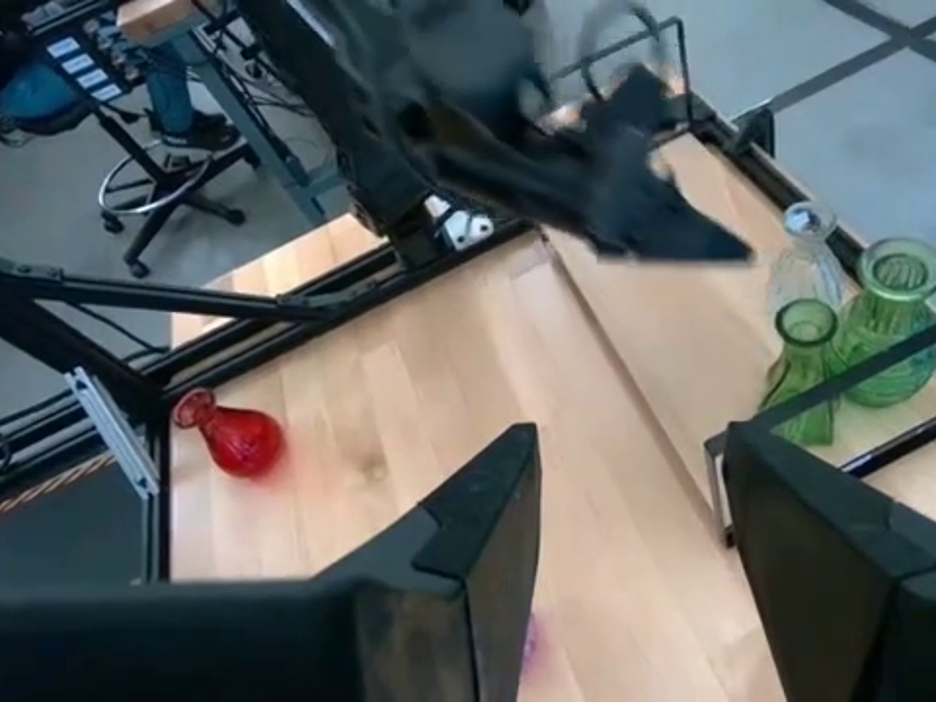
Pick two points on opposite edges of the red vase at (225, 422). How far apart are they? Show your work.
Physical size ≈ 10.5 cm
Opposite edges: (193, 390), (270, 467)
Size in the image = √((270 - 193)² + (467 - 390)²) = 109 px
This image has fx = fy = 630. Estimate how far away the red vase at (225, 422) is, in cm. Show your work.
Distance = focal length · physical size / size in the image = 630 · 10.5 / 109 = 60.7 cm
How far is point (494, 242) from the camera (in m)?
0.746
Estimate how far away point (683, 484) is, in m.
0.530
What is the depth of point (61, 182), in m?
2.911
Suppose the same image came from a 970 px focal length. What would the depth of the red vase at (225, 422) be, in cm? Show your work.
Distance = focal length · physical size / size in the image = 970 · 10.5 / 109 = 93.4 cm
